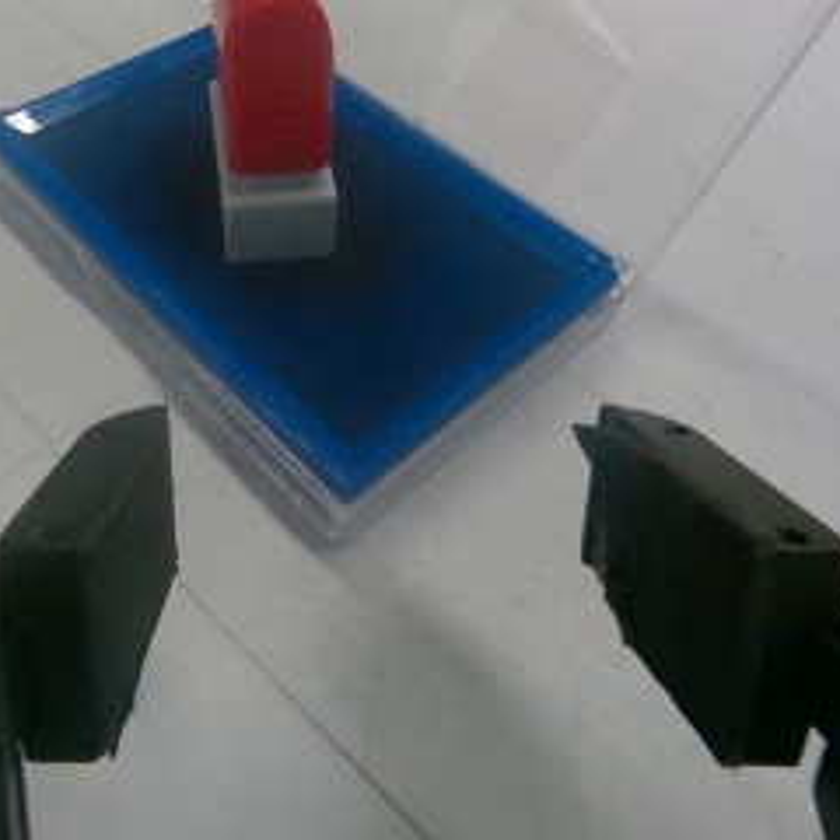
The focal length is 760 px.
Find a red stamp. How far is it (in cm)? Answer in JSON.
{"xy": [274, 106], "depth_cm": 13.6}
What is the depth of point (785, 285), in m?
0.186
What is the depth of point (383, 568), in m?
0.143
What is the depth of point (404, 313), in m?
0.156
